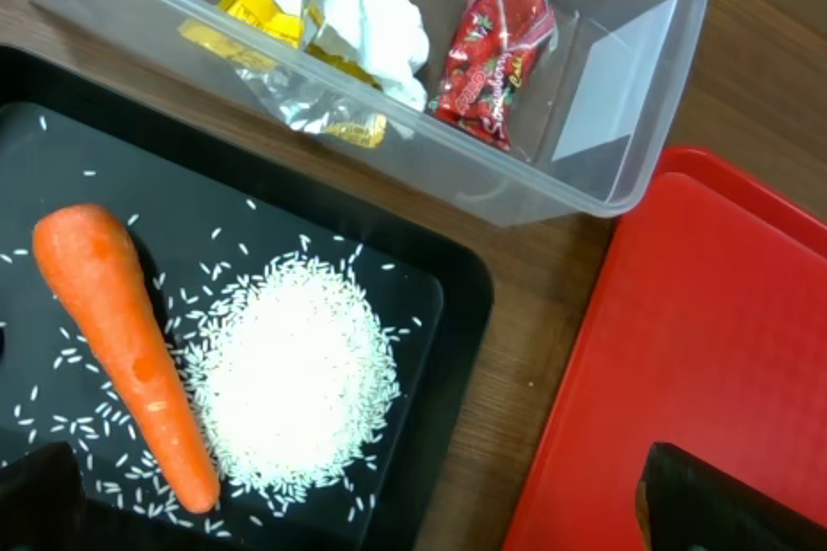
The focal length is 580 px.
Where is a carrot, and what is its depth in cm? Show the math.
Location: (82, 240)
Edge pixels: (58, 211), (213, 464)
Apparent size = √((213 − 58)² + (464 − 211)²) = 297 px
True size ≈ 13.2 cm
Depth = focal length × true size ÷ apparent size = 580 × 13.2 ÷ 297 = 25.8 cm
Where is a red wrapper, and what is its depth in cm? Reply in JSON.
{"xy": [504, 29], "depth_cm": 32.2}
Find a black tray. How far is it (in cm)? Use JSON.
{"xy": [22, 143], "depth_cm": 27.7}
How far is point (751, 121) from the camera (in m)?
0.401
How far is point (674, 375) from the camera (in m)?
0.359
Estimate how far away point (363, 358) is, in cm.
30.8
